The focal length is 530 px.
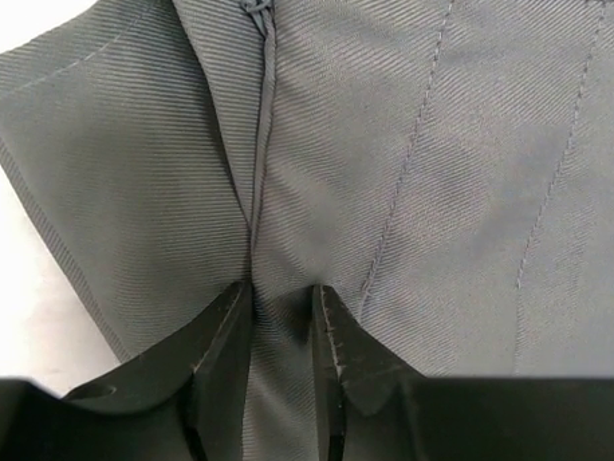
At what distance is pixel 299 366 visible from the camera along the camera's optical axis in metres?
0.162

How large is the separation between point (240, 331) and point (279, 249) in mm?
27

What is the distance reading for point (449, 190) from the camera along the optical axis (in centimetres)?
15.5

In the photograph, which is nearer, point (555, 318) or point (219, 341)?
point (219, 341)

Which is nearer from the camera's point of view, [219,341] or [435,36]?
[219,341]

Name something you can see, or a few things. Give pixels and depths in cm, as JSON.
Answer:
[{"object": "clothing", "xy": [484, 152], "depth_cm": 15.5}]

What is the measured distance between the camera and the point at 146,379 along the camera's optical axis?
0.080m

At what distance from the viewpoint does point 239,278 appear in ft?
0.496

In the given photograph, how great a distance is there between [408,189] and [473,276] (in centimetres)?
4.3

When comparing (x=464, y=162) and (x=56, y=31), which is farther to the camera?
(x=464, y=162)

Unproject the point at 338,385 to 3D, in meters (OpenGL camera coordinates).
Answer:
(0.005, -0.023, -0.079)

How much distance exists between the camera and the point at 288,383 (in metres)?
0.163

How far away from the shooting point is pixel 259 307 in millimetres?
153

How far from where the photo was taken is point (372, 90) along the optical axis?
13.7 centimetres

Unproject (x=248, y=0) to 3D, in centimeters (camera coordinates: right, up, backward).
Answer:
(-1.4, 5.4, -12.5)

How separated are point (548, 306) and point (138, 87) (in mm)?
154

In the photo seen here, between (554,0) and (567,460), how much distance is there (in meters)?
0.149

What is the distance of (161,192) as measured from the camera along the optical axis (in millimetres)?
137
